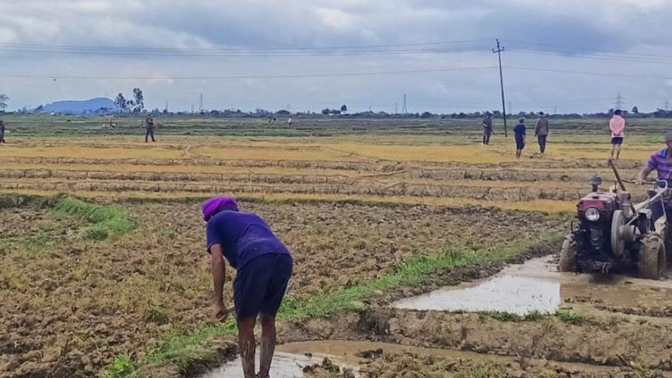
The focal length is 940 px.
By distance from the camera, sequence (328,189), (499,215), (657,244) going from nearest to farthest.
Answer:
1. (657,244)
2. (499,215)
3. (328,189)

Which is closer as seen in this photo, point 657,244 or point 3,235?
point 657,244

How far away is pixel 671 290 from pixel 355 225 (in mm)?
7506

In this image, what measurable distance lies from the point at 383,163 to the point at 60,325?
22.3 meters

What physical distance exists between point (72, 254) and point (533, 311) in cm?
758

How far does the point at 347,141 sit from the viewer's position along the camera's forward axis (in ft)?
164

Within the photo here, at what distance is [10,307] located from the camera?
398 inches

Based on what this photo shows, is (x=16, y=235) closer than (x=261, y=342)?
No

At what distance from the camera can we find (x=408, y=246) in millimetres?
14772

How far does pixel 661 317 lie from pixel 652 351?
40.2 inches

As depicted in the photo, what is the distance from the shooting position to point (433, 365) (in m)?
7.85

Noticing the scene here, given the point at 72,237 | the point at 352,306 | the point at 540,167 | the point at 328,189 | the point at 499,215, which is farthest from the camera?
the point at 540,167

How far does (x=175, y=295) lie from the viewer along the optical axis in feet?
35.8

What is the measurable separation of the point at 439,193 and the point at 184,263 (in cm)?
1211

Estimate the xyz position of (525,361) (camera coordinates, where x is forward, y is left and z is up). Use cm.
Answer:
(808, -161, -148)

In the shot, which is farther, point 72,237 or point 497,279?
point 72,237

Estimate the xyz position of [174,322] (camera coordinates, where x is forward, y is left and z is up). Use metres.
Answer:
(9.60, 1.66, -1.37)

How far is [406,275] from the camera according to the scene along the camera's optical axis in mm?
11606

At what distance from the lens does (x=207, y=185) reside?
25.5m

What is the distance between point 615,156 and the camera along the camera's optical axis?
2928 cm

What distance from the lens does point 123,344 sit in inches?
343

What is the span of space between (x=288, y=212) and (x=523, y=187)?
6.90 m

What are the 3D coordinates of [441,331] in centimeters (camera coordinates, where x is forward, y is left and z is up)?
(898, -100, -135)
